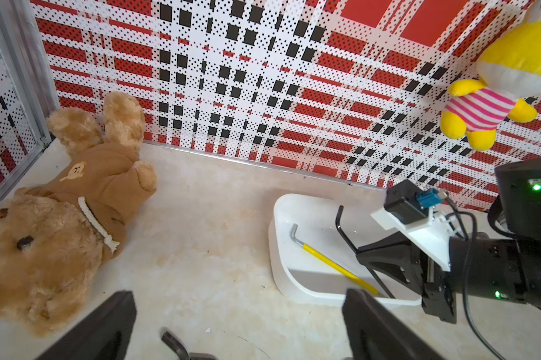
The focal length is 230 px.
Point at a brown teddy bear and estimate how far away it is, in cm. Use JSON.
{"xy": [57, 224], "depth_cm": 25.1}
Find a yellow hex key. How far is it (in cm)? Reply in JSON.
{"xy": [333, 265], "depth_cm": 41.4}
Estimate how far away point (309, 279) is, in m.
0.394
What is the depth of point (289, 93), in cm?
48.2
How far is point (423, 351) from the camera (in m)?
0.063
